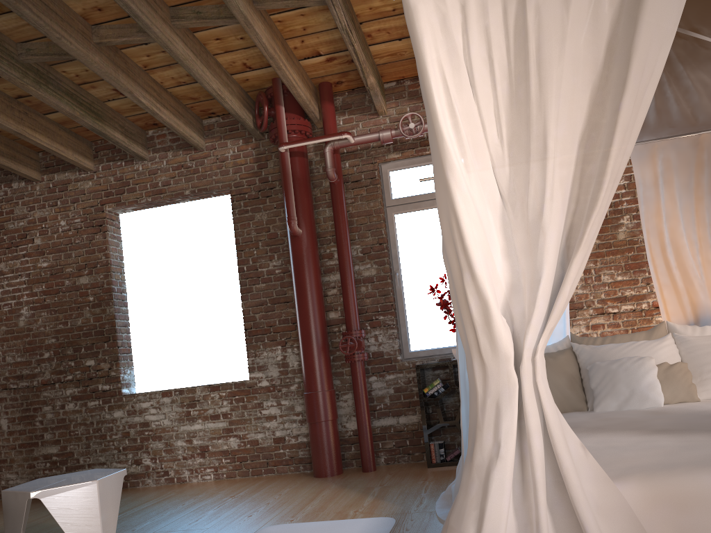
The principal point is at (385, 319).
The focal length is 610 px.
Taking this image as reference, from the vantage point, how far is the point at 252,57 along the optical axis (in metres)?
4.84

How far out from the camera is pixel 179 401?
5.73 meters

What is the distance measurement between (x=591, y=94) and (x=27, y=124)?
503cm

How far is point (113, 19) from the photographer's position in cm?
419

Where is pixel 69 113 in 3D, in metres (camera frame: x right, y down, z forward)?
(-2.50, -1.63, 4.83)

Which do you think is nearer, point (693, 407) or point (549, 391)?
point (549, 391)

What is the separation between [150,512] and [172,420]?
1269mm

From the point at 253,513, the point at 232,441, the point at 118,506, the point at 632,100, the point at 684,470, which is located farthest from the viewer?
the point at 232,441

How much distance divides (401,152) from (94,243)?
10.2 ft

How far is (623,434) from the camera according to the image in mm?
2584

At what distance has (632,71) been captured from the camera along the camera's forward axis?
170 centimetres

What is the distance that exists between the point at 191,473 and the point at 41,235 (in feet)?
9.21

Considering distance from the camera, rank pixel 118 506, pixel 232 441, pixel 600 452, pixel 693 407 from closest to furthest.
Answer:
pixel 600 452 → pixel 693 407 → pixel 118 506 → pixel 232 441

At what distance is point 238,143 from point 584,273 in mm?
3351

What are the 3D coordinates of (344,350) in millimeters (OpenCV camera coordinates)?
(-344, 257, 5119)

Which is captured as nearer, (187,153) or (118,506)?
(118,506)

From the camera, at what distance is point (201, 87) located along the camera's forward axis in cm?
520

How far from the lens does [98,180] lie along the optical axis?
5.97 meters

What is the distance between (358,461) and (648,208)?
313 cm

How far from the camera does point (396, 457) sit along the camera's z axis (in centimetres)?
535

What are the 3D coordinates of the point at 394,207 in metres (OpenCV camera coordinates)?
(0.07, -1.01, 5.51)

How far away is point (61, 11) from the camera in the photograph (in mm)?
3917

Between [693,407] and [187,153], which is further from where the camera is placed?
[187,153]
